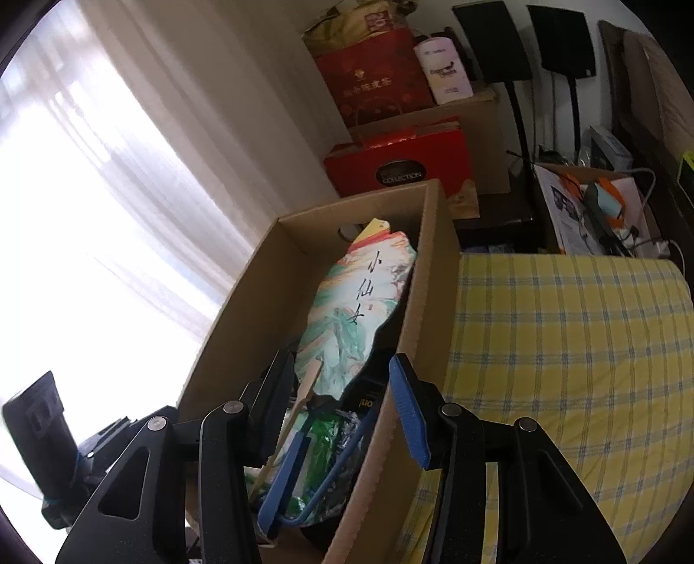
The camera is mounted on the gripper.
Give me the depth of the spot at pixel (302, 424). ~25.4 cm.
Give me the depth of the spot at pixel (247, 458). ~6.4 cm.
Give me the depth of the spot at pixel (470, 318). ~26.5 cm.
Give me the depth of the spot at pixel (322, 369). ~24.8 cm.
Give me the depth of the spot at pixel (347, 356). ~22.1 cm.
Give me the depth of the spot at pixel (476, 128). ~46.5 cm.
